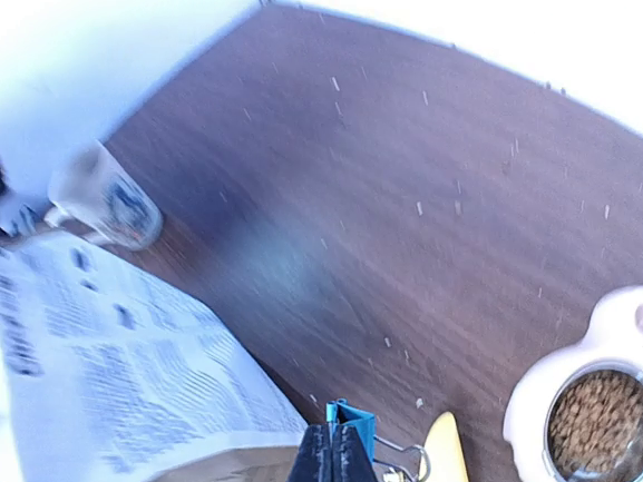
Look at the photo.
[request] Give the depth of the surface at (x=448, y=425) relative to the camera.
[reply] 28.4 cm
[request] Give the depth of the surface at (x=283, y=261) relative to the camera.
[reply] 42.6 cm
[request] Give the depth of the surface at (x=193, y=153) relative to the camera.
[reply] 55.0 cm
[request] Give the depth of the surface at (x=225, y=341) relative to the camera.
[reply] 28.3 cm
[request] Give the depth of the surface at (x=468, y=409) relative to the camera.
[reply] 30.7 cm
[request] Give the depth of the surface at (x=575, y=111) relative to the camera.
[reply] 42.1 cm
